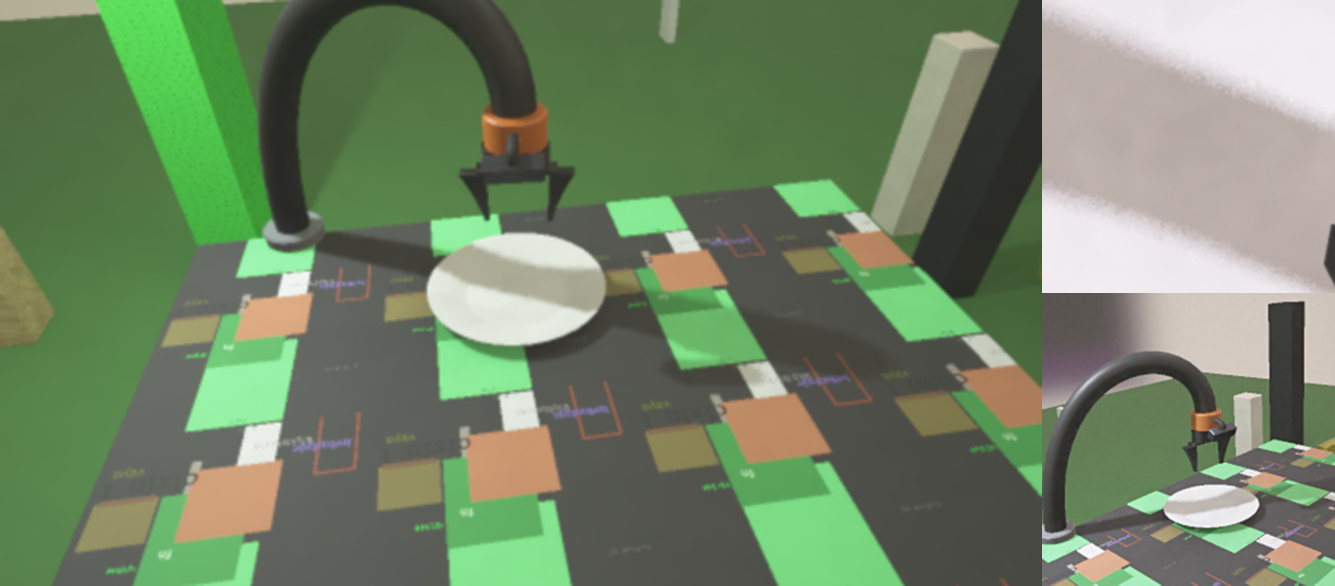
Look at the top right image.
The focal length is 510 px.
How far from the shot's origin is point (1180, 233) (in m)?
0.230

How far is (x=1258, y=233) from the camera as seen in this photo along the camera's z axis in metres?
0.229

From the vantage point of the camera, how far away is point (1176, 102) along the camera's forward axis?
0.209m

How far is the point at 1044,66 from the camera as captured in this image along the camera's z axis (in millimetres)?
200

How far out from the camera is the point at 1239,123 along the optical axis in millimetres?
214

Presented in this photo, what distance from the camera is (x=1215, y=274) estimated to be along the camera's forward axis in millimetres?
231

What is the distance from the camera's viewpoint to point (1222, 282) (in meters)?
0.231

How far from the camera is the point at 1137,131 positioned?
0.697 feet
